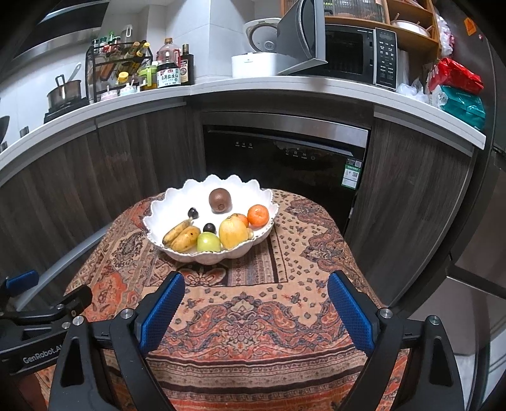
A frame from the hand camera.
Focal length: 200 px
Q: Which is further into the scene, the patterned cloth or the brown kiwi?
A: Seen from the camera, of the patterned cloth and the brown kiwi the further one is the brown kiwi.
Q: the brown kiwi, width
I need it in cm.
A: Edge to edge, the brown kiwi spans 5.3 cm.
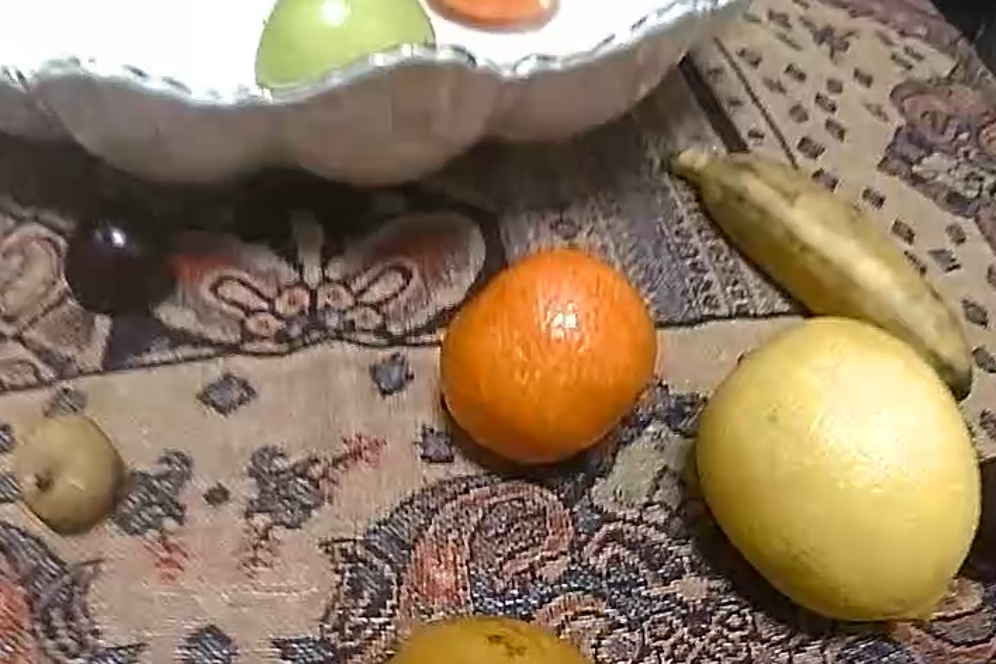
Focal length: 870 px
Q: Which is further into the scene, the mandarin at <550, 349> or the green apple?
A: Seen from the camera, of the mandarin at <550, 349> and the green apple the further one is the green apple.
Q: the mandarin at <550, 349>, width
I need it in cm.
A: Edge to edge, the mandarin at <550, 349> spans 4.3 cm.
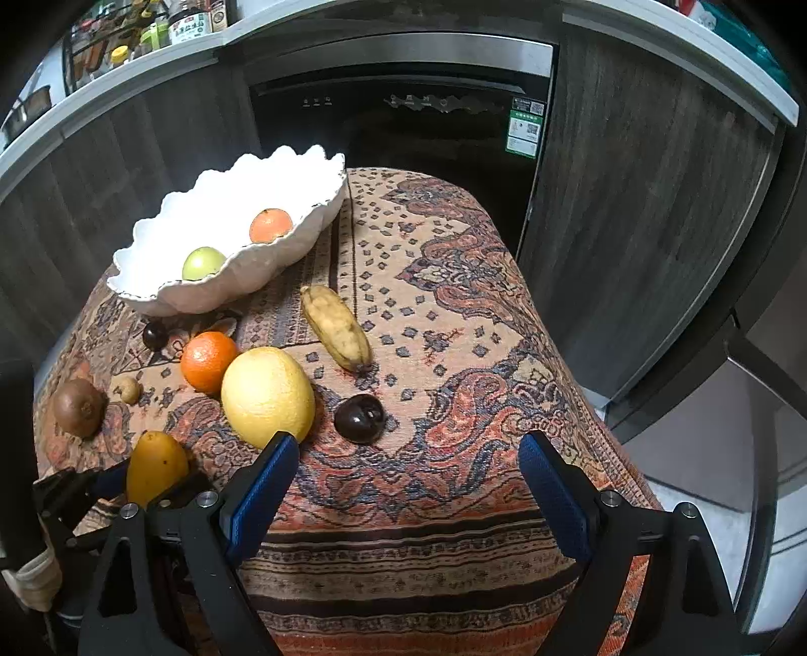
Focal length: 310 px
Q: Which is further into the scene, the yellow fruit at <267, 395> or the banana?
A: Seen from the camera, of the yellow fruit at <267, 395> and the banana the further one is the banana.
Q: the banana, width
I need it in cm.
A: Edge to edge, the banana spans 2.8 cm.
